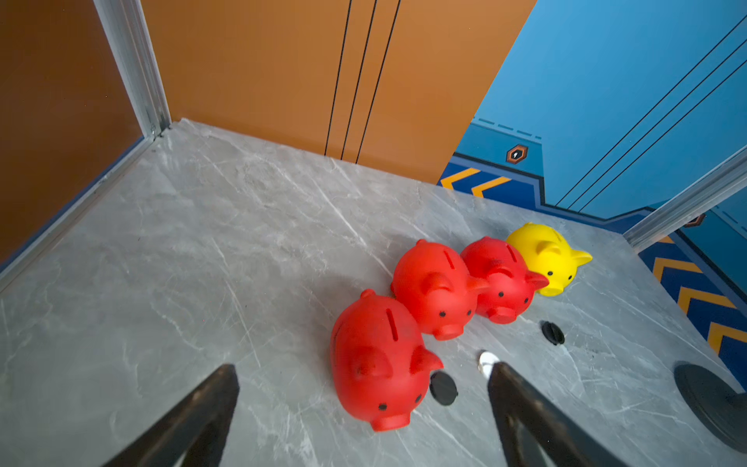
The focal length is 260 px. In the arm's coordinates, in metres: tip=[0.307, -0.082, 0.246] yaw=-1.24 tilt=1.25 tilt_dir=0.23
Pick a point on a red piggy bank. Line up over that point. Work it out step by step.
Red piggy bank: at (382, 360)
Where the gripper would land: (297, 452)
Error right in the picture ≈ 0.054 m
Error up in the picture ≈ 0.051 m
Picture right, in the arm's axes = (cos(yaw), sin(yaw)) = (cos(-1.24), sin(-1.24)) = (0.325, -0.946)
Picture up, in the arm's axes = (-sin(yaw), cos(yaw)) = (0.946, 0.325)
Move = error right × picture right + error up × picture up = 0.054 × (0.325, -0.946) + 0.051 × (0.946, 0.325) = (0.066, -0.035) m
Goal = tip + move = (0.307, -0.082) + (0.066, -0.035) = (0.373, -0.117) m
Length of the move = √(0.066² + (-0.035)²) = 0.075 m
Already lined up (within 0.02 m)? 0.075 ≥ 0.02, so no
